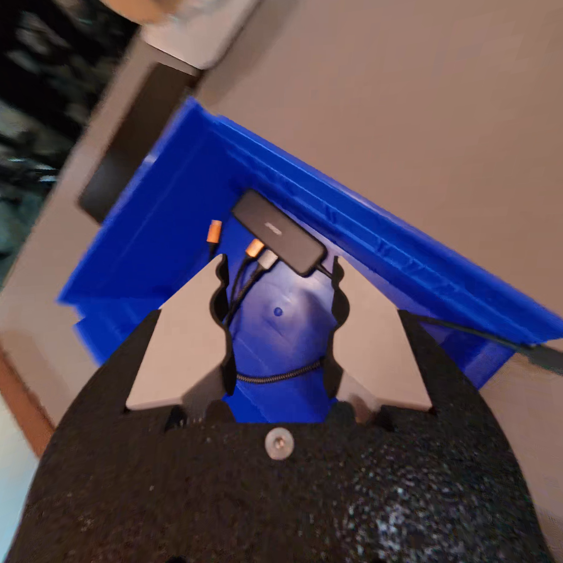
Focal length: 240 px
Given the point at (418, 99) and the point at (253, 53), the farther one from the lens is the point at (253, 53).
The depth of the point at (274, 466) is 5 cm.
distance from the point at (507, 23) to the point at (274, 466) is roughly 38 cm
The point at (253, 53) and the point at (190, 121) sit about 20 cm from each other.
The range from the camera to the point at (562, 310) is 18 cm.
The point at (531, 193) is at a depth of 20 cm.
Relative to the camera, the point at (190, 121) sits at a depth of 20 cm.
